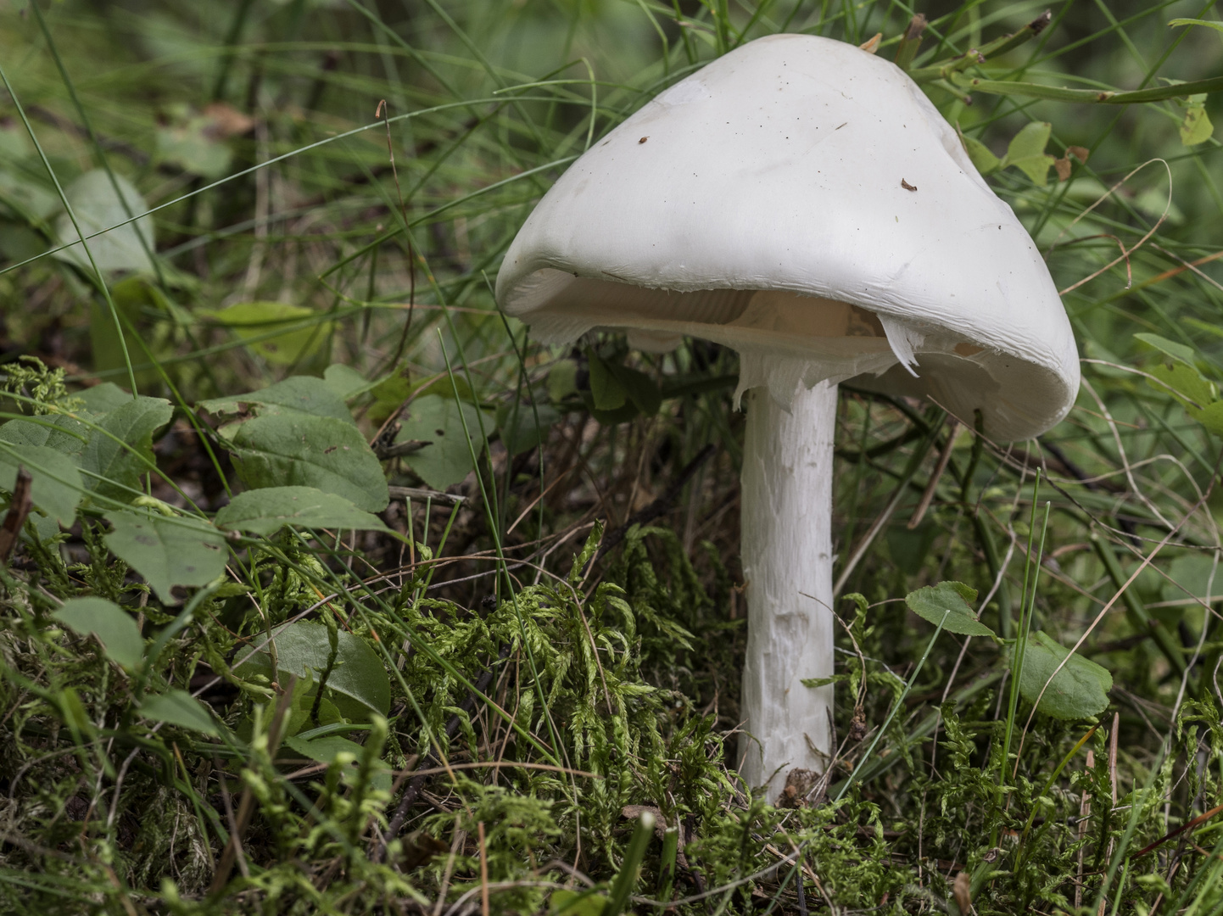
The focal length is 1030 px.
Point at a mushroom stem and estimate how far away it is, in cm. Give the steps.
Position in the image: (786, 583)
Endpoints: (772, 800), (801, 385)
Size in the image = sqrt((801 - 772)^2 + (800 - 385)^2) = 416 px
Real size: about 7.9 cm
Depth = focal length * real size / size in the image = 1030 * 7.9 / 416 = 19.6 cm
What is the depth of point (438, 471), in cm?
20.1
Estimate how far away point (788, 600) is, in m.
0.194
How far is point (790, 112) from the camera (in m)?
0.162
